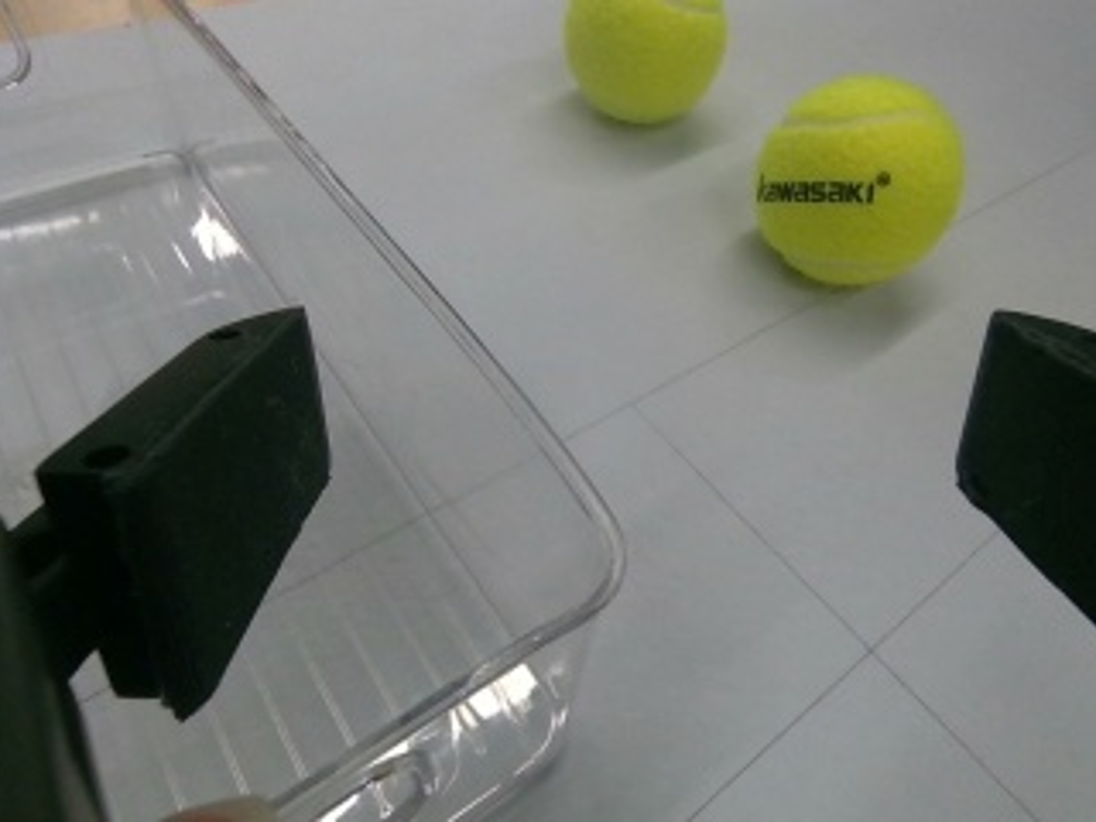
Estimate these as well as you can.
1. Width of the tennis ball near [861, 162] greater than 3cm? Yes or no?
Yes
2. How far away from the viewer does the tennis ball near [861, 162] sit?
21.8cm
